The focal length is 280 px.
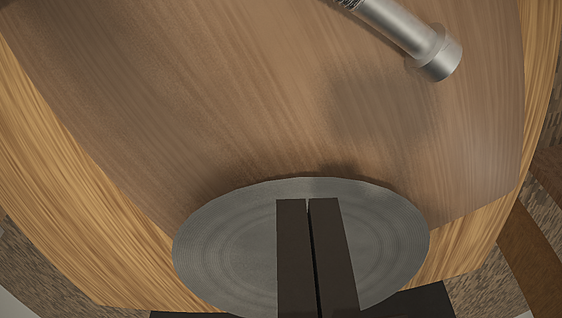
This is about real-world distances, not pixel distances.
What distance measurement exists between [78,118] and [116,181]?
0.202ft

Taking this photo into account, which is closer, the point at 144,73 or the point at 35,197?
the point at 144,73

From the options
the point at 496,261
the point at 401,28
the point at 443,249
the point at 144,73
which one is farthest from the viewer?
the point at 496,261

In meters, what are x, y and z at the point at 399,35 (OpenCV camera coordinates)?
(0.058, -0.060, 0.121)

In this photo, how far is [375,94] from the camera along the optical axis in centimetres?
16.5

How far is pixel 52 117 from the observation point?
0.558 feet

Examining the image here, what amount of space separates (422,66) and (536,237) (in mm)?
1356

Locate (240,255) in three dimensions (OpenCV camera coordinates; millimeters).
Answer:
(-37, 90, 251)

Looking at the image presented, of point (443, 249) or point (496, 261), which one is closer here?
point (443, 249)

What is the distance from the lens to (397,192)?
0.213 meters

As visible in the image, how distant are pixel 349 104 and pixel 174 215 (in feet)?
0.541

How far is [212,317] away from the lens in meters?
0.507

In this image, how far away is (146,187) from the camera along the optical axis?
8.16 inches

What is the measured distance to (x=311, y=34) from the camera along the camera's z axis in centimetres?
14.4

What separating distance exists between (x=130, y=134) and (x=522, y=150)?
1.054 feet

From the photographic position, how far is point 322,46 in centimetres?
14.8

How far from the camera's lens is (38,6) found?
0.119 meters
